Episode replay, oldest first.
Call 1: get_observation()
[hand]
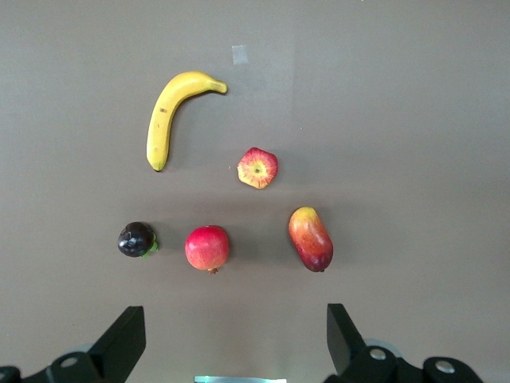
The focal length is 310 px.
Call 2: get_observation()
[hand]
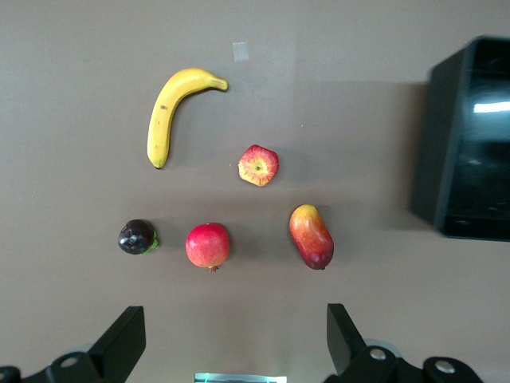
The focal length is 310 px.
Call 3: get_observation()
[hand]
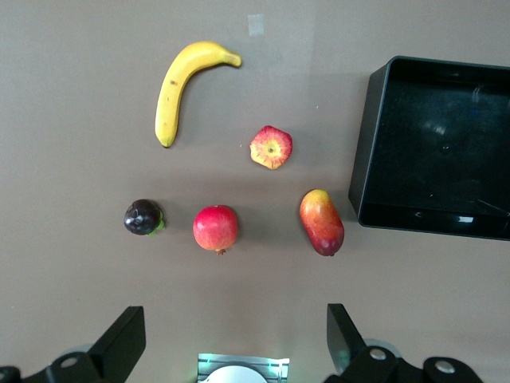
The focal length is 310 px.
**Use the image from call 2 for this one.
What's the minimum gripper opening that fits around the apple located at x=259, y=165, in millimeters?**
61 millimetres

